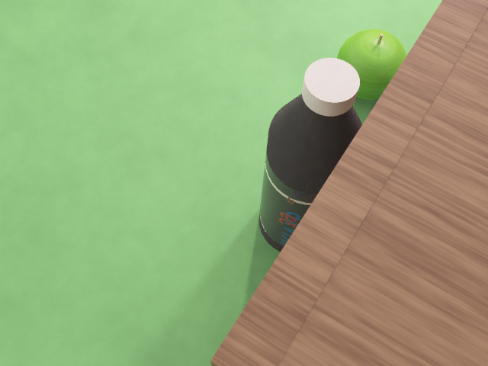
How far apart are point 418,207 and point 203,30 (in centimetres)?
42.0

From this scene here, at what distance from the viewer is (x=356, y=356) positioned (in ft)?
0.57

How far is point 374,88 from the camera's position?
1.640 feet

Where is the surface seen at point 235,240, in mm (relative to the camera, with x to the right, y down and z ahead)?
(-7, 48, 470)

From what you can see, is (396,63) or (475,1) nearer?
(475,1)

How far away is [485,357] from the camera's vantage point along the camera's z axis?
0.17 m

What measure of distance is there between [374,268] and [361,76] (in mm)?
336

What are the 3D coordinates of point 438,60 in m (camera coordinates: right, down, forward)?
(0.078, -0.049, 0.227)

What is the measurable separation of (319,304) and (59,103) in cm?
41.4

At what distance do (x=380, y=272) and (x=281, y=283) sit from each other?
33 mm

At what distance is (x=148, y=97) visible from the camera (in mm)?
534

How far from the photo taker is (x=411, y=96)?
0.719ft

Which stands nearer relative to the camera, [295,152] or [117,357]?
[295,152]

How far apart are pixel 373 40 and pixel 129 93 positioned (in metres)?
0.23

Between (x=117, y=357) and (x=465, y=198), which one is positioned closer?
(x=465, y=198)

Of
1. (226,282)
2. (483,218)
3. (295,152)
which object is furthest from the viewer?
(226,282)

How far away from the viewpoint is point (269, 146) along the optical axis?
35.7 cm

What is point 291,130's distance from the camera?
336 mm

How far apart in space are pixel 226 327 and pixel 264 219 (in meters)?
0.09

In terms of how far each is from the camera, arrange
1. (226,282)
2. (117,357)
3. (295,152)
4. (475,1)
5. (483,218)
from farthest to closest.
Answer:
(226,282)
(117,357)
(295,152)
(475,1)
(483,218)

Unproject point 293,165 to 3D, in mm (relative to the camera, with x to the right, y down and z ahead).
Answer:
(30, -11, 344)

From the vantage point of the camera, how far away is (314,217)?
0.20 meters

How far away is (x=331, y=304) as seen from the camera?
18.2cm
